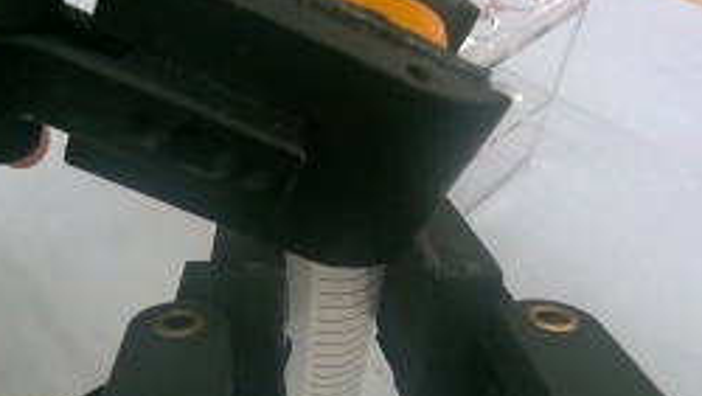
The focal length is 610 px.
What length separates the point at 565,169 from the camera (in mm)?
254

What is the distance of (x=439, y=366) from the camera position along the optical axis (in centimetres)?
8.9

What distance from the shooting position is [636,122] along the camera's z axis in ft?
0.912

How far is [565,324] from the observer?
86 mm

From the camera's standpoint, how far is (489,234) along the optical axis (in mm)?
227

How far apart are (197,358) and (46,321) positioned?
14.3 cm

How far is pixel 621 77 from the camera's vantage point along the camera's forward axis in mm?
301

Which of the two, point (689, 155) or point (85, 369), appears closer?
point (85, 369)

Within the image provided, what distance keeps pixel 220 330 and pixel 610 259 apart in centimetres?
18.0

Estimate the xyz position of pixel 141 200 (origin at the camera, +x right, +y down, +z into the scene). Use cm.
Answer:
(-8.1, 0.1, 22.9)

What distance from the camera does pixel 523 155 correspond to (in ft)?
0.835

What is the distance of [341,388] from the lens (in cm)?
11.5

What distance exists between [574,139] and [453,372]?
0.201 meters

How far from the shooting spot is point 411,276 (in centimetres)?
9.3

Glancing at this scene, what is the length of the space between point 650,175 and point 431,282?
200 millimetres

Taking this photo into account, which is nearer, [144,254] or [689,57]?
[144,254]

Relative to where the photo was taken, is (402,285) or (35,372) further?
(35,372)

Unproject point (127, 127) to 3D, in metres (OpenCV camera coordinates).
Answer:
(-0.023, -0.007, 0.060)

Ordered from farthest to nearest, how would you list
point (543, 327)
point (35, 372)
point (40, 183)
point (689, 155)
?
point (689, 155)
point (40, 183)
point (35, 372)
point (543, 327)

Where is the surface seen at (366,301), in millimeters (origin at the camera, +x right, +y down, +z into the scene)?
(2, 18, 103)

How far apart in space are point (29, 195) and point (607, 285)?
0.213 meters

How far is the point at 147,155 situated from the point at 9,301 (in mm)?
165

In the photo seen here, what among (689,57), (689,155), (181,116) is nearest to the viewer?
(181,116)
